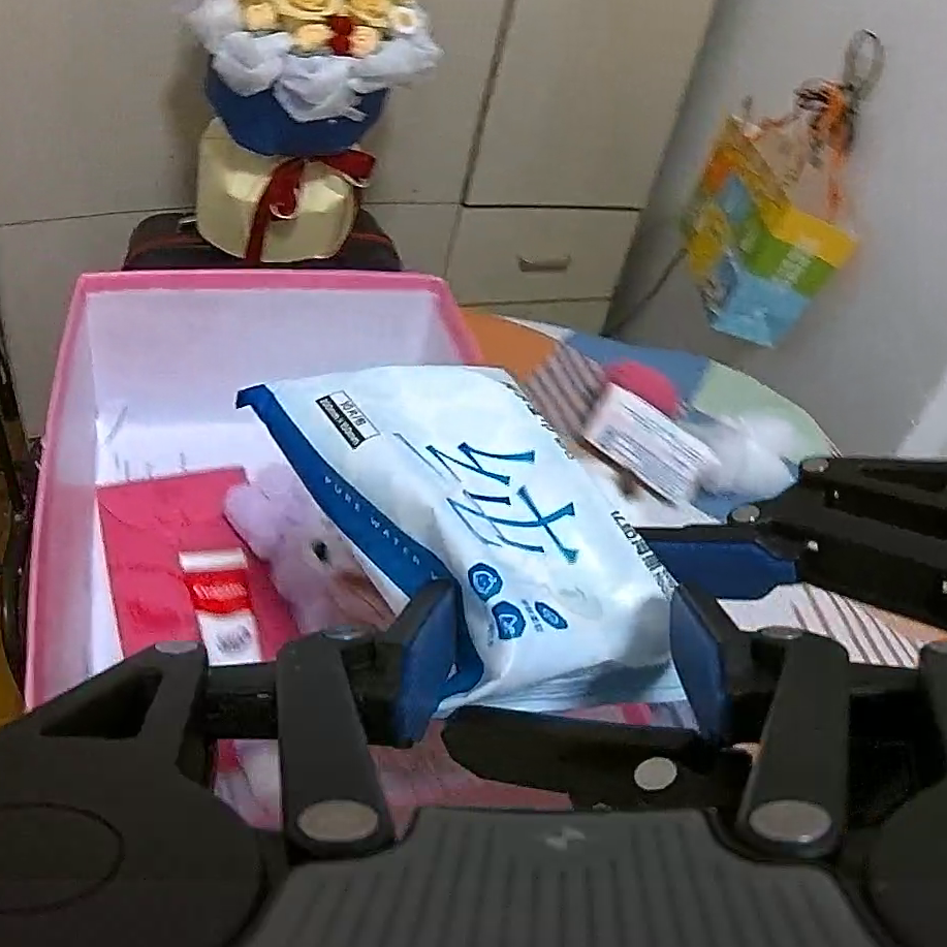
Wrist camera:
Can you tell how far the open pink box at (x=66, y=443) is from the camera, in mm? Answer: 293 mm.
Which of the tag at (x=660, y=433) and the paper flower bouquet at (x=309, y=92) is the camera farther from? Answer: The paper flower bouquet.
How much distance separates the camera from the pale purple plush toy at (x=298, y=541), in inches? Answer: 14.0 in.
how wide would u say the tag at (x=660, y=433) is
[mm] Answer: 46 mm.
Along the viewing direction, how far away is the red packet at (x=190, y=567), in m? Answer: 0.346 m.
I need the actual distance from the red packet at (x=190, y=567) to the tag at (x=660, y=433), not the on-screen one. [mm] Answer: 300 mm.
